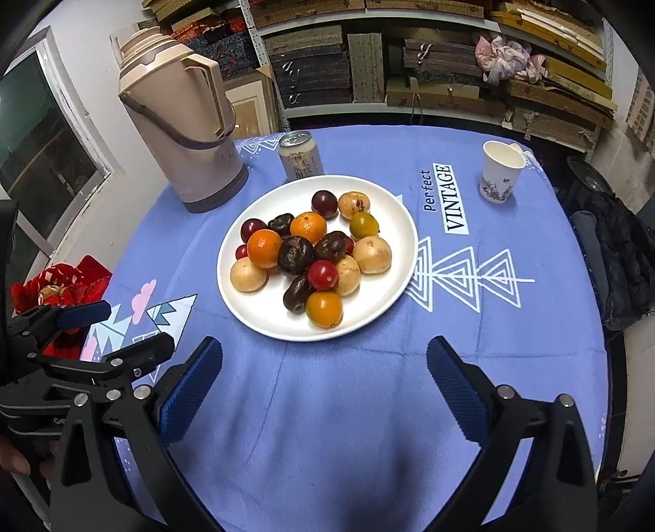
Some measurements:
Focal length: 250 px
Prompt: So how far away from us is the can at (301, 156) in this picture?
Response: about 361 millimeters

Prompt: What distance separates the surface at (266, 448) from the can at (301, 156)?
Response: about 394 millimeters

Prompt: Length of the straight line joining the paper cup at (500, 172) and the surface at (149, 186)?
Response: about 1581 millimeters

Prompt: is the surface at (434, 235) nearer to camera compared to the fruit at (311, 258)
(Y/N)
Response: N

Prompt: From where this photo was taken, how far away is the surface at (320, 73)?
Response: about 983 millimeters

